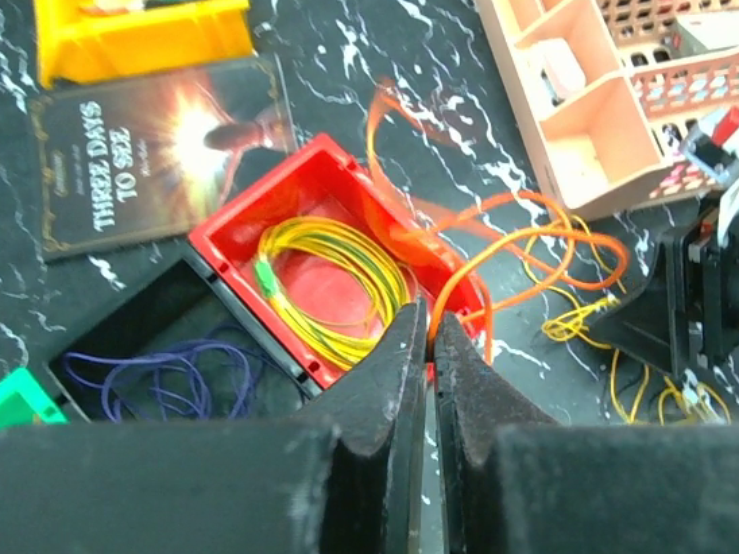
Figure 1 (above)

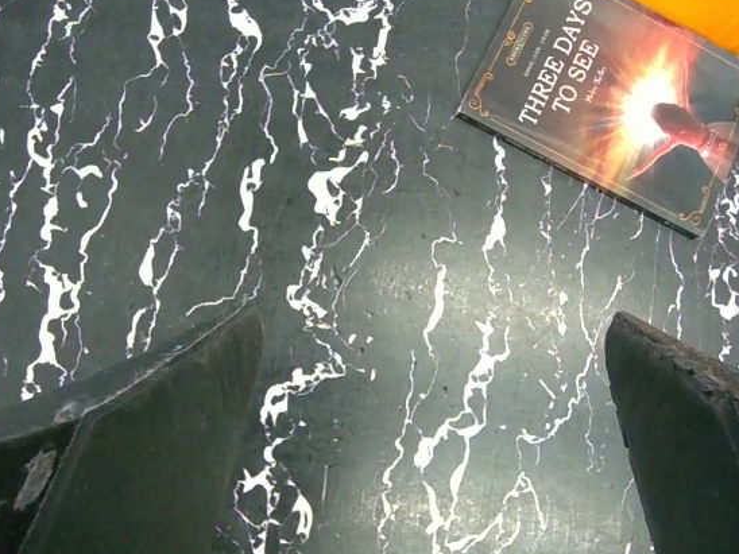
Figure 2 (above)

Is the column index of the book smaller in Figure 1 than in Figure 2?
yes
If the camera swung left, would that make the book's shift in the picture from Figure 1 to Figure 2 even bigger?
yes
